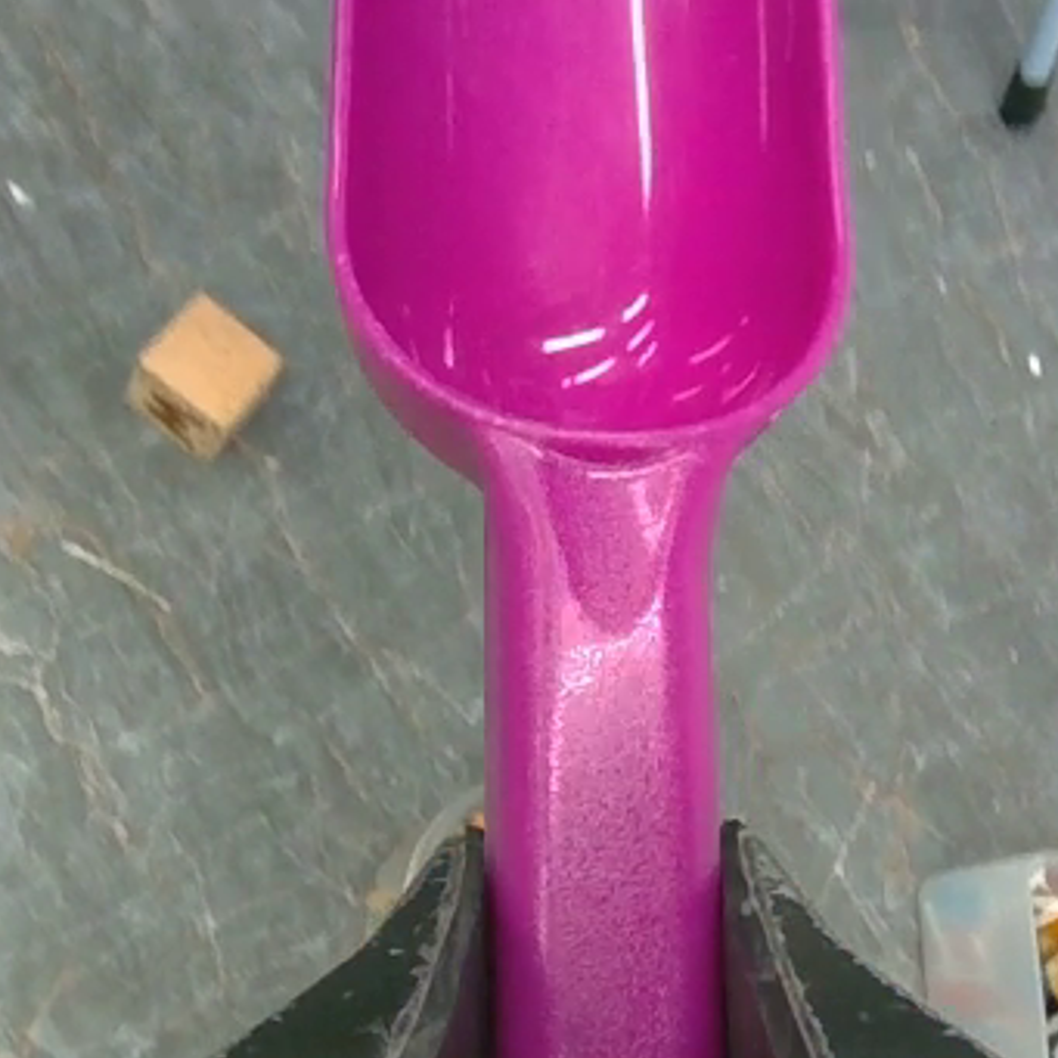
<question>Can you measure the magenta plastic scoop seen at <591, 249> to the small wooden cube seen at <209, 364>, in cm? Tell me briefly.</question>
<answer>26.5 cm or so.</answer>
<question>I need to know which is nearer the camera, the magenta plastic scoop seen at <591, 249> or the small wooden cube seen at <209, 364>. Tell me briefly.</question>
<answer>The magenta plastic scoop is closer to the camera.</answer>
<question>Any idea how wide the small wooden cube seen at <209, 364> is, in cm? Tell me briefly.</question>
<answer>3.2 cm, roughly.</answer>
